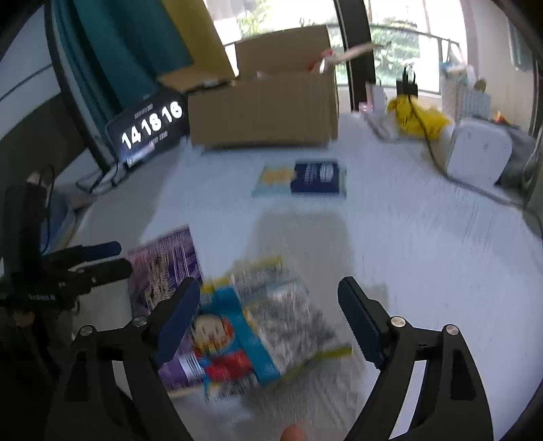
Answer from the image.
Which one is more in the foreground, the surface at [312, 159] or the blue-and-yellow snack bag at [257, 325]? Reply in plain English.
Between the surface at [312, 159] and the blue-and-yellow snack bag at [257, 325], the one more in the foreground is the blue-and-yellow snack bag at [257, 325].
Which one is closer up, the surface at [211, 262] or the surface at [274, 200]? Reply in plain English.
The nearer to the camera, of the surface at [211, 262] and the surface at [274, 200], is the surface at [211, 262].
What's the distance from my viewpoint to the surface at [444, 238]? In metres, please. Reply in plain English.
Measured from the camera, the surface at [444, 238] is 0.158 meters away.
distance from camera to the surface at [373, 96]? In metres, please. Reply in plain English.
From the viewpoint of this photo, the surface at [373, 96] is 0.321 meters away.
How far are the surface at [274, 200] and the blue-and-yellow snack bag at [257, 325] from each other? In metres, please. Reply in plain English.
From the surface at [274, 200] to the blue-and-yellow snack bag at [257, 325] it is 0.164 meters.
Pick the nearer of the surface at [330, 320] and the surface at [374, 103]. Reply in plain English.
Comparing how far the surface at [330, 320] and the surface at [374, 103] are from the camera, the nearer is the surface at [330, 320].
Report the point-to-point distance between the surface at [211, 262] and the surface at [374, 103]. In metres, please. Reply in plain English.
The segment joining the surface at [211, 262] and the surface at [374, 103] has a length of 0.407 meters.
